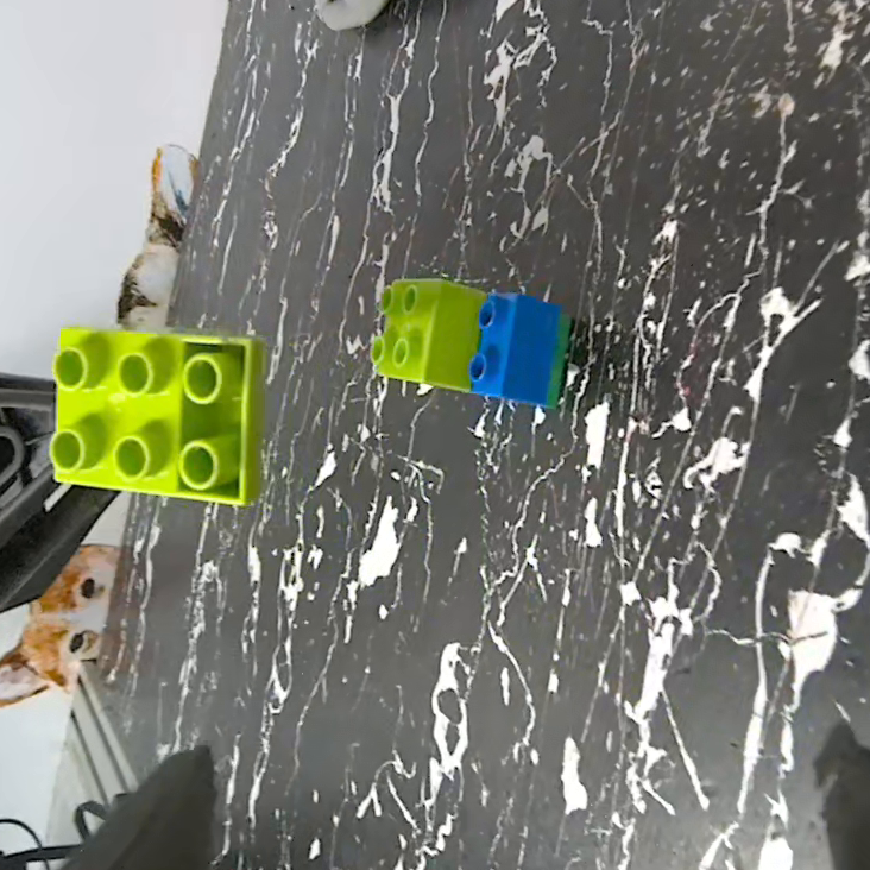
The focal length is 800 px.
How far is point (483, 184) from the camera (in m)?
0.355
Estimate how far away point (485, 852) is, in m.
0.277
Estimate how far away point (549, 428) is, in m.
0.291
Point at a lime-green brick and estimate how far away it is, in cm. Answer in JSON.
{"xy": [155, 393], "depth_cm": 15.8}
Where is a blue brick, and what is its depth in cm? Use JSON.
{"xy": [527, 329], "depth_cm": 25.7}
